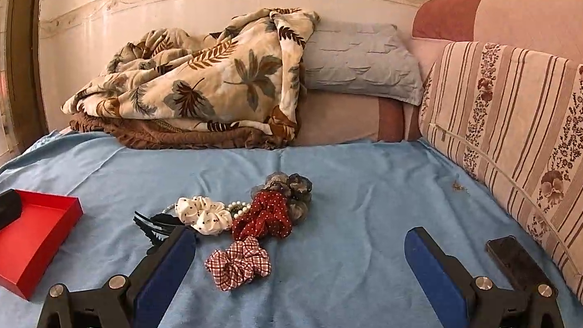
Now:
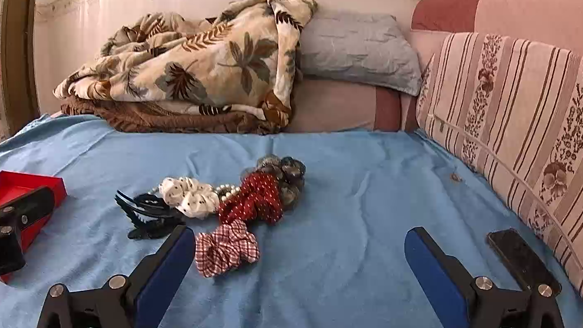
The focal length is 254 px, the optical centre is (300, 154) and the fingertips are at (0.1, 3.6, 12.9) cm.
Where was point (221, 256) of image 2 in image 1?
[237, 271]
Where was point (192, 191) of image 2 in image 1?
[206, 210]
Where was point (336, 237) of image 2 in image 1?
[341, 250]
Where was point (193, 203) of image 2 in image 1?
[207, 221]
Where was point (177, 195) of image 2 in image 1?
[192, 214]
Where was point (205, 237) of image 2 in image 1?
[220, 254]
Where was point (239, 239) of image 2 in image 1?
[252, 255]
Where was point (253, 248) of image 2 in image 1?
[265, 263]
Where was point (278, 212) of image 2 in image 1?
[287, 228]
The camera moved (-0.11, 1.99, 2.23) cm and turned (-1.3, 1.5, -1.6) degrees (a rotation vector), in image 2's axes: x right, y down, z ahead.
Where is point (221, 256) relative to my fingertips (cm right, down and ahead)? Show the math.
In image 1: (237, 271)
Lens distortion: too large to triangulate
Depth: about 24.5 cm
Right of the camera: about -8.4 cm
Down from the camera: about 10.8 cm
Offset = (right, down, depth) - fingertips = (-8.4, 10.8, 24.5) - (0.1, 3.6, 12.9) = (-8.5, 7.2, 11.6) cm
If I closed now, would that point be between the fingertips? no
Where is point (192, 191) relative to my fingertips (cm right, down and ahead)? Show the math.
In image 1: (206, 210)
Lens distortion: too large to triangulate
Depth: about 34.4 cm
Right of the camera: about -15.7 cm
Down from the camera: about 5.4 cm
Offset = (right, down, depth) - fingertips = (-15.7, 5.4, 34.4) - (0.1, 3.6, 12.9) = (-15.8, 1.8, 21.5) cm
If I closed now, would that point be between the fingertips? no
